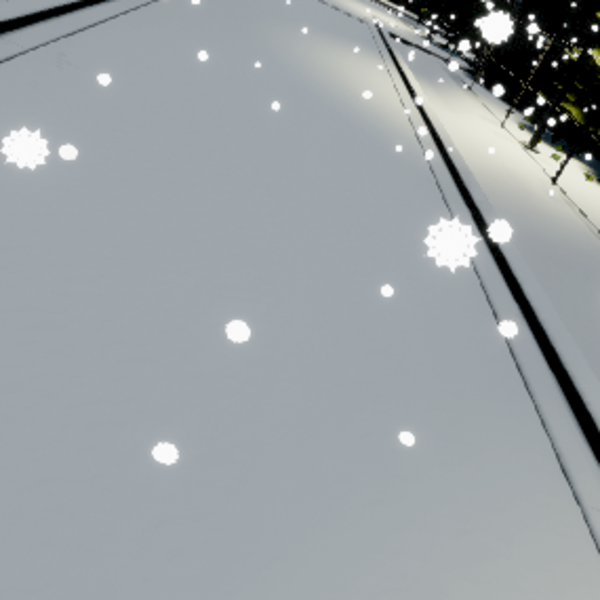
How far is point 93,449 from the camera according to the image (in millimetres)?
3963

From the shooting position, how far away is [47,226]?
220 inches

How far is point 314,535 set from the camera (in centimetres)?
413

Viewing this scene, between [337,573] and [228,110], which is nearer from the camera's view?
[337,573]

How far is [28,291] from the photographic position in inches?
189

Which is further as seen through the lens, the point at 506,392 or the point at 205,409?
the point at 506,392

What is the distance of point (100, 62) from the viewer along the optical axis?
380 inches

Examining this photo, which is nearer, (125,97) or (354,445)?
(354,445)

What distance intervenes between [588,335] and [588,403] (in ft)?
9.77

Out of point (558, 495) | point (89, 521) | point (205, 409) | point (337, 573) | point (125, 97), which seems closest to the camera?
point (89, 521)

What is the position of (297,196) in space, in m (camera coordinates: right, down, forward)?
(-0.01, -1.35, 8.48)

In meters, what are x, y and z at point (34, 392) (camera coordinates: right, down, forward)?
(-1.54, 0.51, 4.12)

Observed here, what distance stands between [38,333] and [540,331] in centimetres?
541

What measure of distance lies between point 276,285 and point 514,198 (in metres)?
8.80

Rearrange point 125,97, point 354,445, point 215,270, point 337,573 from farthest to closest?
point 125,97, point 215,270, point 354,445, point 337,573

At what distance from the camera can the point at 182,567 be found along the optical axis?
3.61m

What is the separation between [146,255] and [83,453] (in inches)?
90.6

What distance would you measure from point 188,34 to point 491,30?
1252 cm

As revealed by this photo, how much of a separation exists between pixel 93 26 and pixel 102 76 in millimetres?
4438

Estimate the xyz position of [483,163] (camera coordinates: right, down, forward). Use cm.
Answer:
(437, -329, 1553)

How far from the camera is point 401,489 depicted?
4.76 m

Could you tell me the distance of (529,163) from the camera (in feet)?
56.3

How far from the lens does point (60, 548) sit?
342 centimetres
